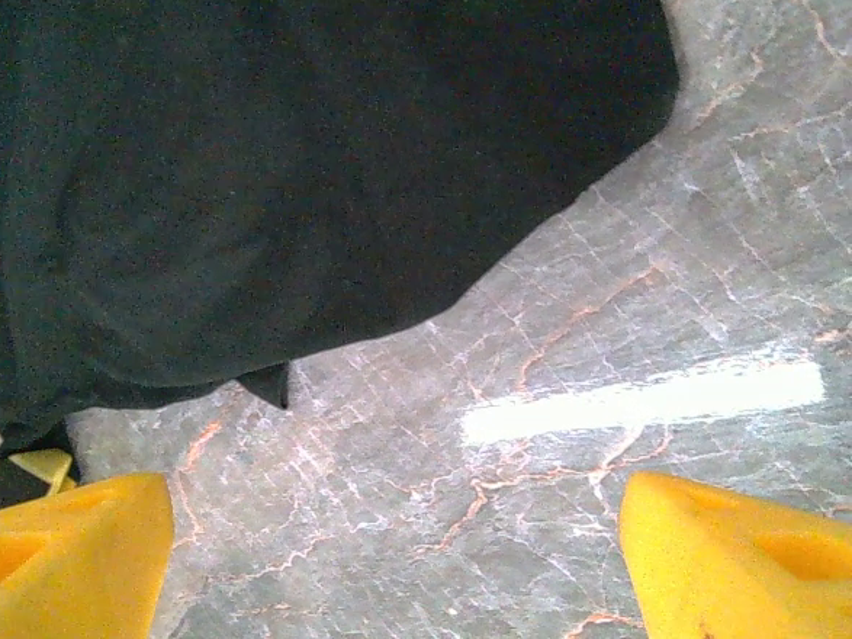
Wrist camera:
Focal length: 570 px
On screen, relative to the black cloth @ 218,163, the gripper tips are lower.
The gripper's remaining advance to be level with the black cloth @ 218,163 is 5.7 in.
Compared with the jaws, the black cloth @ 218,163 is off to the left.
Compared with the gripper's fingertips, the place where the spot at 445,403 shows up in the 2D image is higher.
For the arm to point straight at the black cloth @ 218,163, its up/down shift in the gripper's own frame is 0.8 in up.
